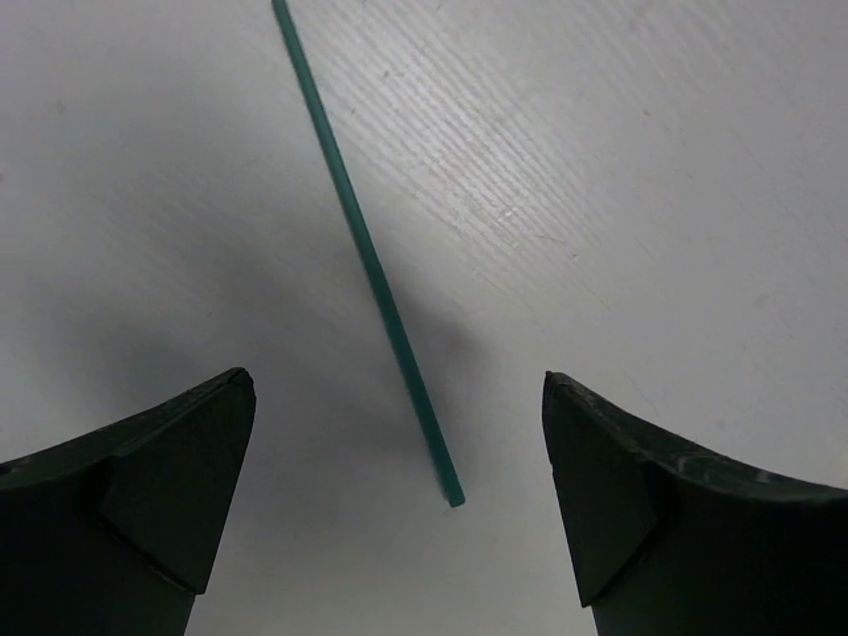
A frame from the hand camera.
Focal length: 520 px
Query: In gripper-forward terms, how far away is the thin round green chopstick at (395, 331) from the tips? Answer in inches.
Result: 1.4 inches
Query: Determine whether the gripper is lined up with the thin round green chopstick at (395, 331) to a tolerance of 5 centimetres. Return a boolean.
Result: true
